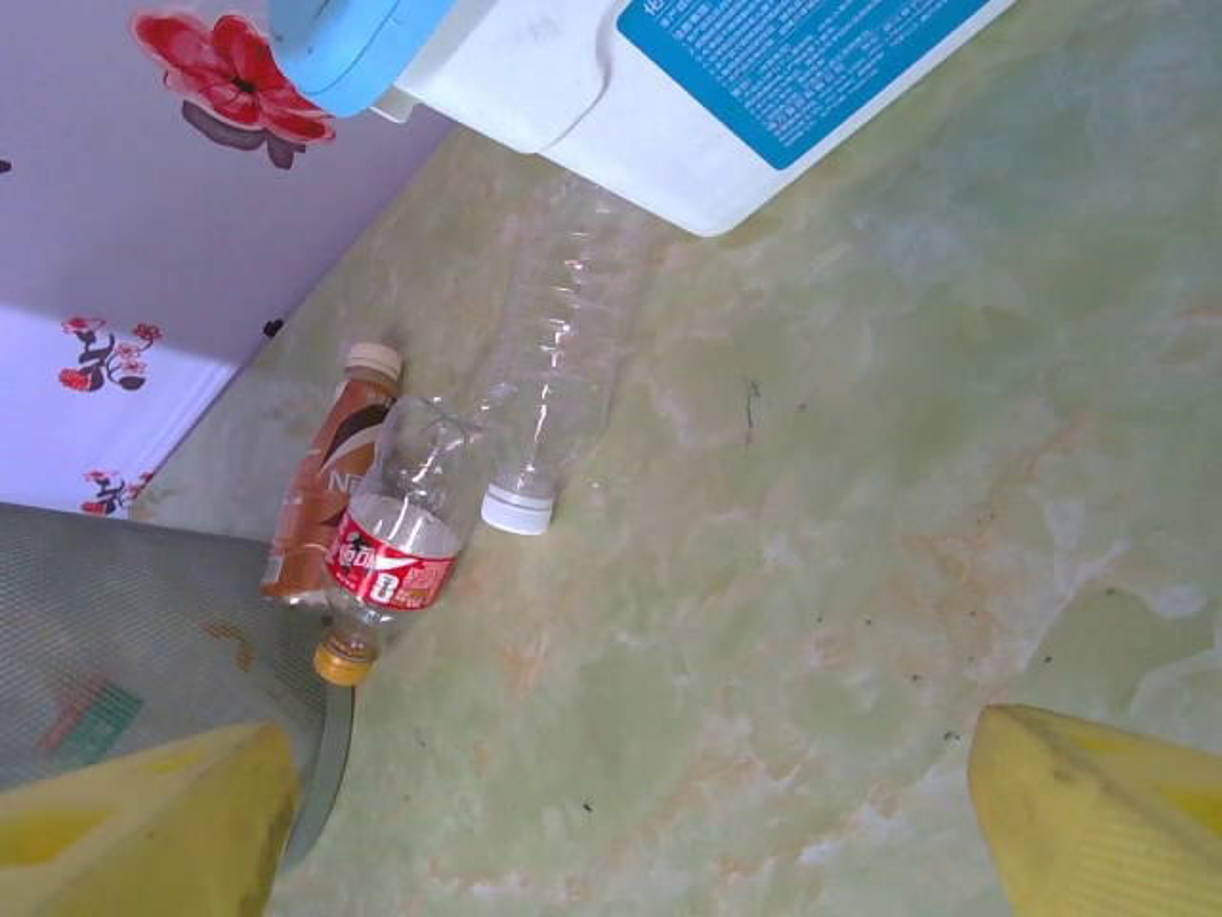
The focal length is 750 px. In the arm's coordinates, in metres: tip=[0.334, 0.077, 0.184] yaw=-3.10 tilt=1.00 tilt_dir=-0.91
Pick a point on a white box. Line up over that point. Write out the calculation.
White box: pixel (575, 98)
Spot straight below the gripper: (1028, 715)
Error right in the picture ≈ -0.062 m
Error up in the picture ≈ 0.182 m
Picture right, in the arm's axes = (cos(yaw), sin(yaw)) = (cos(-3.10), sin(-3.10)) = (-0.999, -0.042)
Picture up, in the arm's axes = (-sin(yaw), cos(yaw)) = (0.042, -0.999)
Move = error right × picture right + error up × picture up = -0.062 × (-0.999, -0.042) + 0.182 × (0.042, -0.999) = (0.070, -0.179) m
Target = tip + move = (0.334, 0.077) + (0.070, -0.179) = (0.404, -0.102) m
Length of the move = √(0.070² + (-0.179)²) = 0.192 m
Lined up before the move (within 0.02 m)? 0.192 ≥ 0.02, so no
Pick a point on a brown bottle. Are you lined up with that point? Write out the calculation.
Brown bottle: pixel (327, 480)
Spot straight below the gripper: (1028, 715)
Error right in the picture ≈ -0.324 m
Error up in the picture ≈ 0.131 m
Picture right, in the arm's axes = (cos(yaw), sin(yaw)) = (cos(-3.10), sin(-3.10)) = (-0.999, -0.042)
Picture up, in the arm's axes = (-sin(yaw), cos(yaw)) = (0.042, -0.999)
Move = error right × picture right + error up × picture up = -0.324 × (-0.999, -0.042) + 0.131 × (0.042, -0.999) = (0.329, -0.117) m
Target = tip + move = (0.334, 0.077) + (0.329, -0.117) = (0.663, -0.040) m
Length of the move = √(0.329² + (-0.117)²) = 0.349 m
Lined up (within 0.02 m)? 0.349 ≥ 0.02, so no
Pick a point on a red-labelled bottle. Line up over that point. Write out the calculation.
Red-labelled bottle: pixel (392, 554)
Spot straight below the gripper: (1028, 715)
Error right in the picture ≈ -0.252 m
Error up in the picture ≈ 0.078 m
Picture right, in the arm's axes = (cos(yaw), sin(yaw)) = (cos(-3.10), sin(-3.10)) = (-0.999, -0.042)
Picture up, in the arm's axes = (-sin(yaw), cos(yaw)) = (0.042, -0.999)
Move = error right × picture right + error up × picture up = -0.252 × (-0.999, -0.042) + 0.078 × (0.042, -0.999) = (0.255, -0.067) m
Target = tip + move = (0.334, 0.077) + (0.255, -0.067) = (0.589, 0.010) m
Length of the move = √(0.255² + (-0.067)²) = 0.264 m
Lined up before the move (within 0.02 m)? 0.264 ≥ 0.02, so no
